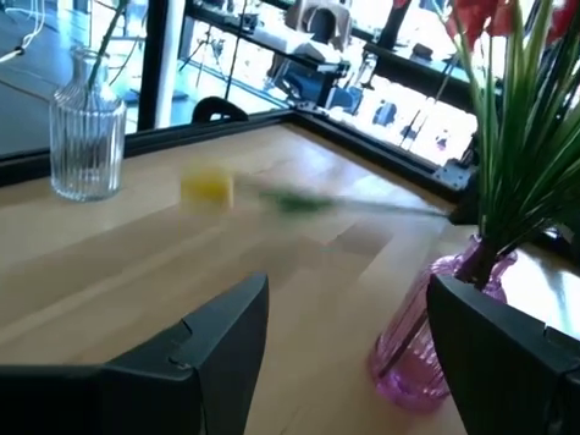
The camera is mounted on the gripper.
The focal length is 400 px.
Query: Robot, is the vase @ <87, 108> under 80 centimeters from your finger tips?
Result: yes
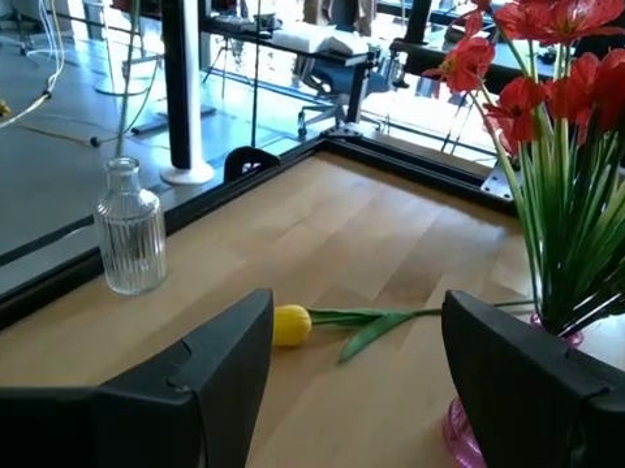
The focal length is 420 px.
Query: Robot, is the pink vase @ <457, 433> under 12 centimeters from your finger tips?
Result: no
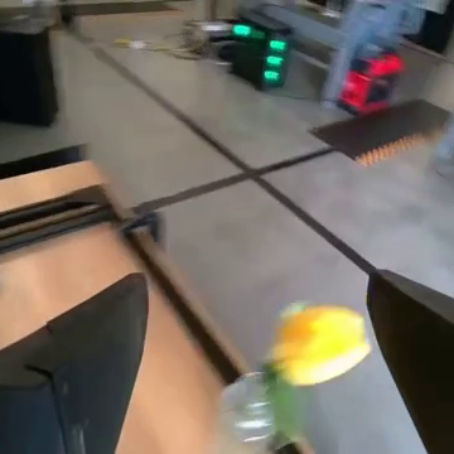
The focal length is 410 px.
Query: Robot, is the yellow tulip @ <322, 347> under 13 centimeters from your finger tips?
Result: yes
